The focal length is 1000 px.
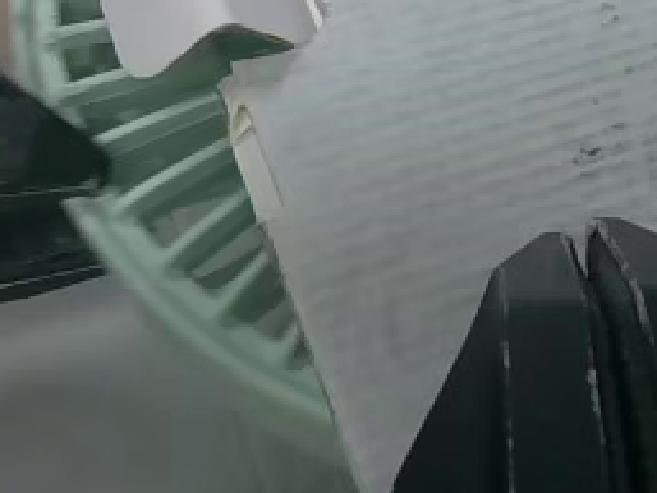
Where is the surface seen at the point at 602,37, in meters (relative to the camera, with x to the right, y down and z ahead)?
(0.031, -0.024, 0.109)

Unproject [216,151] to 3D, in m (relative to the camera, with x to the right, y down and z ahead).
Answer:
(-0.012, -0.011, 0.116)

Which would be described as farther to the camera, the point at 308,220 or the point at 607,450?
the point at 308,220

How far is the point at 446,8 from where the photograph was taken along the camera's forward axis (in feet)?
0.364

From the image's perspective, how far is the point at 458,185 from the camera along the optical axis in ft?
0.332

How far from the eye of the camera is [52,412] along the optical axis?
156mm

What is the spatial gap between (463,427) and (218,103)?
0.059 metres

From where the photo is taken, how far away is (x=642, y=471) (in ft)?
0.202

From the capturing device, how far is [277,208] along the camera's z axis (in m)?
0.100

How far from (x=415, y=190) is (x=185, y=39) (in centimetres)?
2.9

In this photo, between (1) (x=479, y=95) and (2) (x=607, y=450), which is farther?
(1) (x=479, y=95)

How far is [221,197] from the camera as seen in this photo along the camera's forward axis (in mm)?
116

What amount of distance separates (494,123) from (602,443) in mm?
48

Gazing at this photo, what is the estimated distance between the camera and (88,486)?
0.152m

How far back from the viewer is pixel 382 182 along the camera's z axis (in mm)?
101

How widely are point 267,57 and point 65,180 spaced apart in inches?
1.00

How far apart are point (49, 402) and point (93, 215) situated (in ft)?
0.171

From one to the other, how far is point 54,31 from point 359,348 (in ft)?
0.190

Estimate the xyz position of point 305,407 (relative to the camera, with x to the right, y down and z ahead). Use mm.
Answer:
(-2, 16, 102)

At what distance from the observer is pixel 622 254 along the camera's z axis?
8.1 cm
